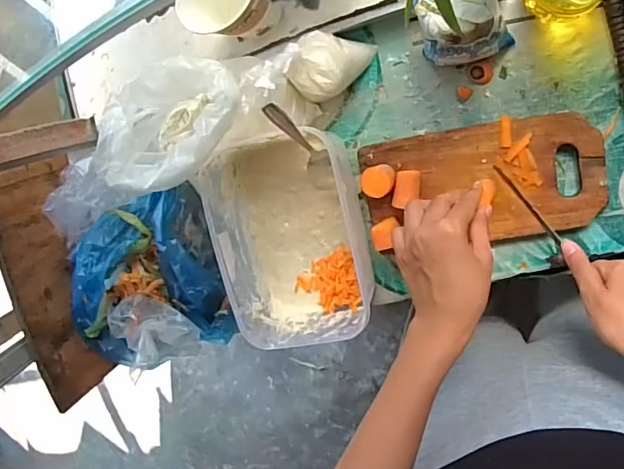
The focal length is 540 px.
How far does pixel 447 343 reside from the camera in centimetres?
39.6

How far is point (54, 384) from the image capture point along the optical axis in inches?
21.55

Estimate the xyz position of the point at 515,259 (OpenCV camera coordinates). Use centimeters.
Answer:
(20.1, 2.4, 50.8)

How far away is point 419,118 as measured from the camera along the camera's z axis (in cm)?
50.3

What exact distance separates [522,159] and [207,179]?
294 mm

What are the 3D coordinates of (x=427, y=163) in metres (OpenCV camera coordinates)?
(0.107, -0.068, 0.498)

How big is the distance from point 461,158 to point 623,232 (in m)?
0.179

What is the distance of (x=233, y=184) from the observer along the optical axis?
1.793 feet

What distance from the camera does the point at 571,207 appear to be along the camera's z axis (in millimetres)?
465

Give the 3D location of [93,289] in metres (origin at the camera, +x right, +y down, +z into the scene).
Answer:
(-0.253, 0.057, 0.576)

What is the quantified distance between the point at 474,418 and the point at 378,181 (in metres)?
0.230

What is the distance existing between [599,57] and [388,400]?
36.4 cm

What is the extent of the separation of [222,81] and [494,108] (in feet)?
0.824

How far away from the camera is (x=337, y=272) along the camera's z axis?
549mm

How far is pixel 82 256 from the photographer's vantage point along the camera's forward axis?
0.562m

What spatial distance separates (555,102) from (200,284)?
1.305ft

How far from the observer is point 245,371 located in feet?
5.185

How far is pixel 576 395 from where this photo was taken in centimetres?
40.9
